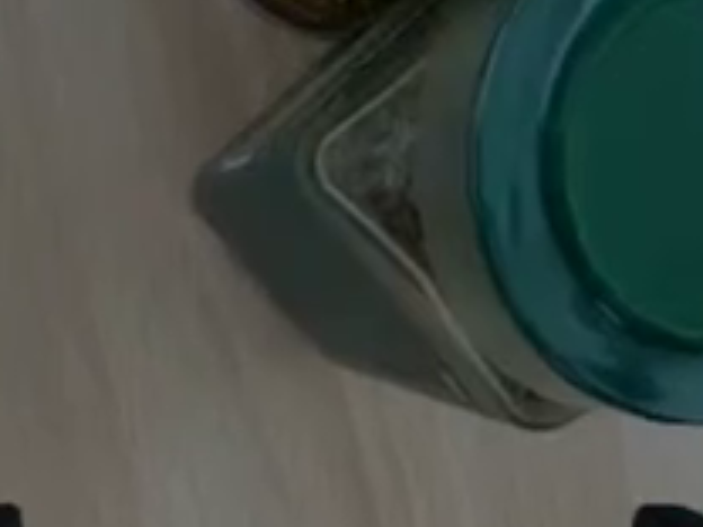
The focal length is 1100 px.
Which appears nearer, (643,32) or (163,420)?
(643,32)

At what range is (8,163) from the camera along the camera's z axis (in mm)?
176

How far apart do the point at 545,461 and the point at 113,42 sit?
0.349ft

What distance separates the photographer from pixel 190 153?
0.185m

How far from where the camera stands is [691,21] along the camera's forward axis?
0.093 metres

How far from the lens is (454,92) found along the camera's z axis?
9.5cm

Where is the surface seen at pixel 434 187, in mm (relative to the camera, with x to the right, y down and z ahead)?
(7, -6, 98)

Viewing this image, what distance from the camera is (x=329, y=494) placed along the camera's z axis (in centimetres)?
19.2

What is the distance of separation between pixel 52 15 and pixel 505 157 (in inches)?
4.40

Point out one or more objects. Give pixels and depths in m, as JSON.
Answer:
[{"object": "green-topped jar", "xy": [694, 153], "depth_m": 0.093}]

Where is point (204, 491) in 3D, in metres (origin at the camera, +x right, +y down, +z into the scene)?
(-0.026, 0.039, 0.185)

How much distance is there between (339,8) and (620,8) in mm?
87

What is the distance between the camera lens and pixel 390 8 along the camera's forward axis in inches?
6.38

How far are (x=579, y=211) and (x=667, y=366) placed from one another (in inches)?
0.61

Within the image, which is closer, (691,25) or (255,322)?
(691,25)

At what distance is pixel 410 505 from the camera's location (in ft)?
0.646

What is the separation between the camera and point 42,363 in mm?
178

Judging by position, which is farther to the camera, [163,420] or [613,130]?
[163,420]
